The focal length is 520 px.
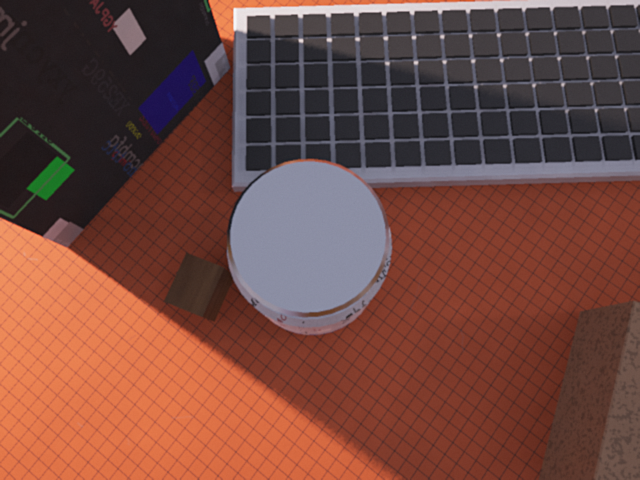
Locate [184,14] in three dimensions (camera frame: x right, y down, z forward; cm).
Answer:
(-7.4, -12.3, 28.6)

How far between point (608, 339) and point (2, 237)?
0.368 metres

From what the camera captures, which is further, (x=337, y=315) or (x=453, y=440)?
(x=453, y=440)

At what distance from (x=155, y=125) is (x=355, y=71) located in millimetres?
134

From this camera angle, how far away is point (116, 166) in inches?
12.73

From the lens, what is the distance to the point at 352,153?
0.331 m

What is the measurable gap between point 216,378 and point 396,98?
210 mm

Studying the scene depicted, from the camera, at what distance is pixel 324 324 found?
0.814 ft

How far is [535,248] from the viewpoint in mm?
333

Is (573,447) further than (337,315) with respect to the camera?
Yes

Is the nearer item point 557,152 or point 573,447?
point 573,447

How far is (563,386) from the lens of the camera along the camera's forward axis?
31.0 cm

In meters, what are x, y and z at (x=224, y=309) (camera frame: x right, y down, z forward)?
(-0.060, 0.043, 0.326)

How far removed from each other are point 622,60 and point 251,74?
0.245m

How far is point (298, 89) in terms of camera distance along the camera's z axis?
1.131ft

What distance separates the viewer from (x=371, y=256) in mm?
236

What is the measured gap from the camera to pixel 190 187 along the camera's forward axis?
1.130ft
